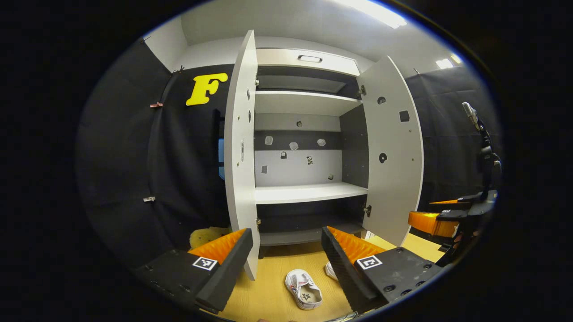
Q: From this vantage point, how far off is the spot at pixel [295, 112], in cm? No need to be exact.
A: 75 centimeters
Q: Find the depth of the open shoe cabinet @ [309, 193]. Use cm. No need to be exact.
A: 56 centimeters
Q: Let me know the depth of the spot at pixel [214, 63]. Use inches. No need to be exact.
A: 31 inches
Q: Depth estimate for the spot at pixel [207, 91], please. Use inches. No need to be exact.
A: 30 inches
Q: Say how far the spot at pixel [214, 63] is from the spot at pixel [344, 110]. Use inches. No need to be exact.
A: 43 inches
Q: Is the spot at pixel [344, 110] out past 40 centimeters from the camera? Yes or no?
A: yes
